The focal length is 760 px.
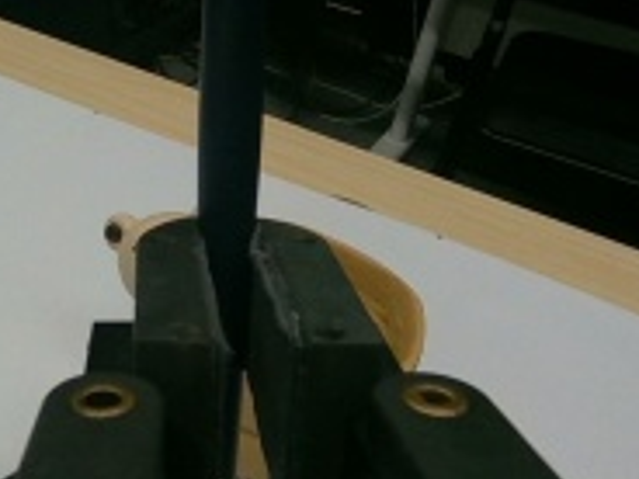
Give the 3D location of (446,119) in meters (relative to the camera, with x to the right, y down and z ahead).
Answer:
(0.288, -0.286, 1.899)

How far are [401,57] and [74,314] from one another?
1.851 m

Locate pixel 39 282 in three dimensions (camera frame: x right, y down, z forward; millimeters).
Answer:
(-117, 18, 301)

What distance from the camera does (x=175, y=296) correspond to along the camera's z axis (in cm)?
7.5

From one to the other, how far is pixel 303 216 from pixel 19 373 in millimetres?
165

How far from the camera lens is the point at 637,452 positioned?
11.97 inches

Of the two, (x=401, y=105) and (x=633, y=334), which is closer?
(x=633, y=334)

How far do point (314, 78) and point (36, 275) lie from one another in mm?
1797

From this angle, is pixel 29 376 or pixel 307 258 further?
pixel 29 376

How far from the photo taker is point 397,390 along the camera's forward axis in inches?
2.83

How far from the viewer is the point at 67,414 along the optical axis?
62mm

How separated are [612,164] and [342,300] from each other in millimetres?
1021

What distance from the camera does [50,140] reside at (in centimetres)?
38.6

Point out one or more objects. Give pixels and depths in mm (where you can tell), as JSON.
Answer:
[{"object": "tan pot", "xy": [387, 300]}, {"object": "pencil", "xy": [230, 85], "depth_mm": 80}]

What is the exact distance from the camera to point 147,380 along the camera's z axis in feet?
0.225

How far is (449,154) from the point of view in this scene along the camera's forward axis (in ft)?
3.715

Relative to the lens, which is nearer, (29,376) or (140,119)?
(29,376)

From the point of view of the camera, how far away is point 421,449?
0.209 feet
